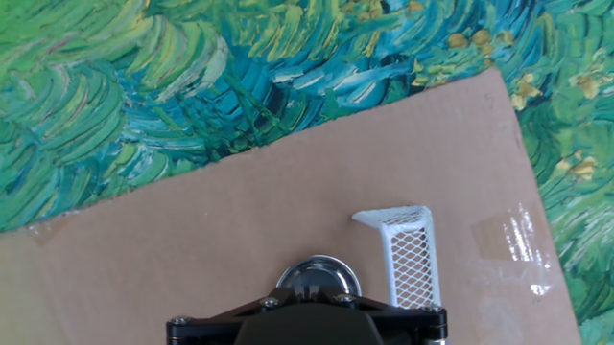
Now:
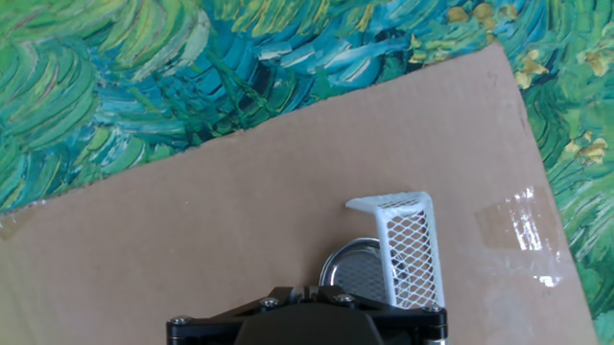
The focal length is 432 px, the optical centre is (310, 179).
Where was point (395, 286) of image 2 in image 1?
[397, 295]
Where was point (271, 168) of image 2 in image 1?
[282, 182]
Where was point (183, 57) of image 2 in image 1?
[204, 79]
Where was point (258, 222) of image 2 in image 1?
[270, 233]
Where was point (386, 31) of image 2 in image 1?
[390, 56]
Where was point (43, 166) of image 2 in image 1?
[75, 178]
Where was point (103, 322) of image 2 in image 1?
[127, 323]
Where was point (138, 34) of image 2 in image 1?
[162, 59]
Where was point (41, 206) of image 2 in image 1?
[74, 215]
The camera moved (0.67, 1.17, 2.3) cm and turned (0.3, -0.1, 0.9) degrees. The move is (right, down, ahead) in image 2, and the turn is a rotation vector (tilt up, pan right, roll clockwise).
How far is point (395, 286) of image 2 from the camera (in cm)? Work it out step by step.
Same point in image 1: (397, 295)
Lens distortion: small
Without the rotation = (397, 295) rotated by (-0.3, 0.1, -0.9) degrees = (400, 296)
Disparity in y = 296 - 286 = 10 px
Pixels from centre = 296 - 179 = 117 px
Depth = (focal length · move down - pixels from centre · move ahead) / disparity = (432 · 1.17 - 117 · 2.3) / 10 = (505.44 - 269.1) / 10 = 236.34 / 10 = 23.6 cm
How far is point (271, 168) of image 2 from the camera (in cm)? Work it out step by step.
Same point in image 1: (282, 182)
Lens distortion: small
Without the rotation = (282, 182) rotated by (-0.3, 0.1, -0.9) degrees = (283, 185)
Disparity in y = 185 - 168 = 17 px
Pixels from centre = 185 - 179 = 6 px
Depth = (focal length · move down - pixels from centre · move ahead) / disparity = (432 · 1.17 - 6 · 2.3) / 17 = (505.44 - 13.8) / 17 = 491.64 / 17 = 28.9 cm
